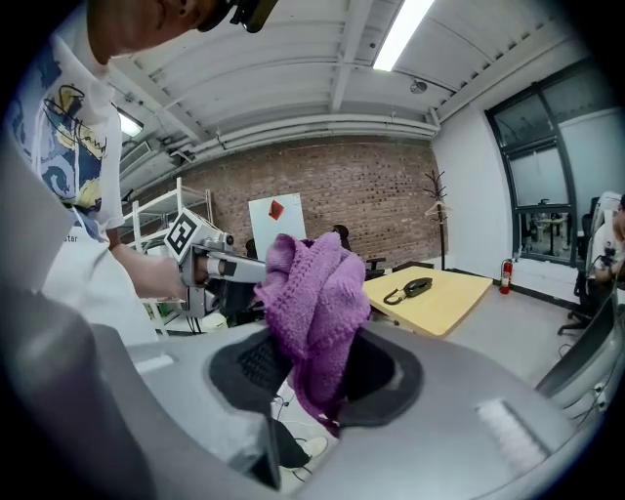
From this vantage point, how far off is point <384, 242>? 2.19 m
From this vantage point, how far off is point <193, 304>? 0.18 m
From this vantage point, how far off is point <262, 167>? 1.95 m
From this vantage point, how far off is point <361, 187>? 2.08 m
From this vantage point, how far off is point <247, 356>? 0.06 m
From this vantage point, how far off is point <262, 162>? 1.94 m
